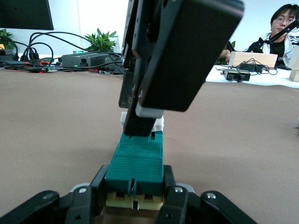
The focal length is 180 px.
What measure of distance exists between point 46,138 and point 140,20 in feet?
0.64

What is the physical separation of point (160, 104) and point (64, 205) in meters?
0.09

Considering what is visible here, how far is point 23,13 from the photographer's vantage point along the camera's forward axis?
738mm

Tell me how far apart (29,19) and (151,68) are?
895mm

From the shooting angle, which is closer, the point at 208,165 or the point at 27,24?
the point at 208,165

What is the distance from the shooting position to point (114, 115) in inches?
12.24

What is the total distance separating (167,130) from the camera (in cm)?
27.1

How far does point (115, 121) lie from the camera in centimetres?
29.1

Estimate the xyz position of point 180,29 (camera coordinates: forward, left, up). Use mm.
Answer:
(85, -14, 40)

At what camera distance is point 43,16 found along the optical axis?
29.09 inches

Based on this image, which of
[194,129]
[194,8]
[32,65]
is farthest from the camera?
[32,65]

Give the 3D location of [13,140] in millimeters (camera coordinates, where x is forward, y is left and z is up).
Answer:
(225, 172, -33)

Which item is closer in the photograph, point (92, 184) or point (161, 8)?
point (161, 8)

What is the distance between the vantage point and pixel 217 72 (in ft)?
2.95

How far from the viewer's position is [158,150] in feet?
0.54

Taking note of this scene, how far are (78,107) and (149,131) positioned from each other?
0.749 feet

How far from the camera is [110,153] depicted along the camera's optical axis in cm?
21.0
